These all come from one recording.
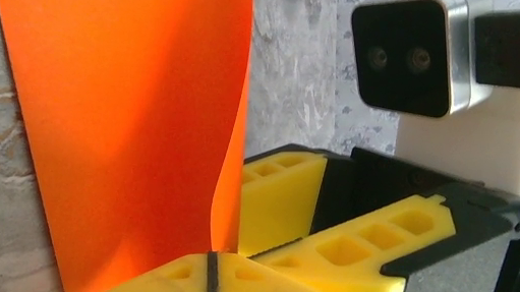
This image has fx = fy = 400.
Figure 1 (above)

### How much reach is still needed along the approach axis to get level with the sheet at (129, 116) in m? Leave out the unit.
0.023

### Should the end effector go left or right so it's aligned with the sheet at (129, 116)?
left

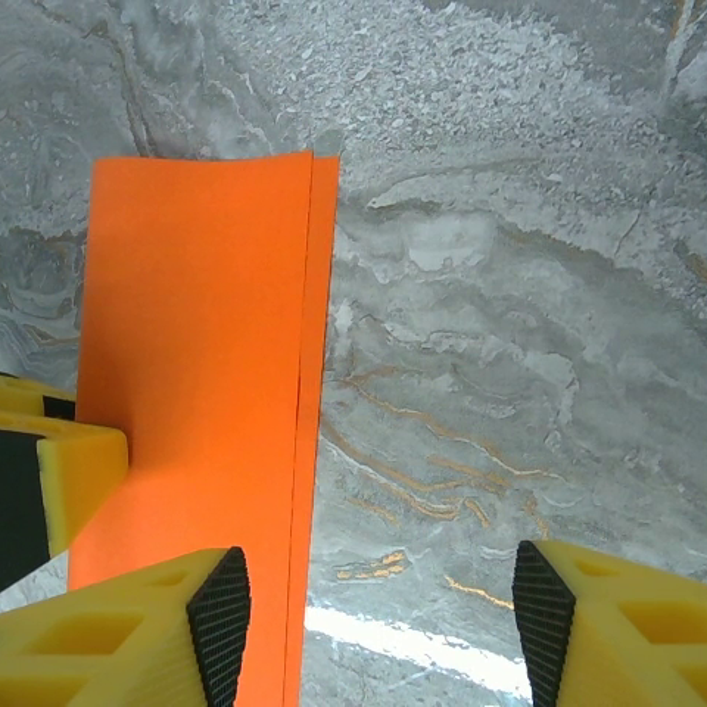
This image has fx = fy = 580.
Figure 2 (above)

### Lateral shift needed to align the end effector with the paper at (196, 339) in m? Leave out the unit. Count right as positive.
-0.059

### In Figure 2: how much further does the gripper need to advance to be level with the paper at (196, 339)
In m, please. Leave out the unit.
0.102

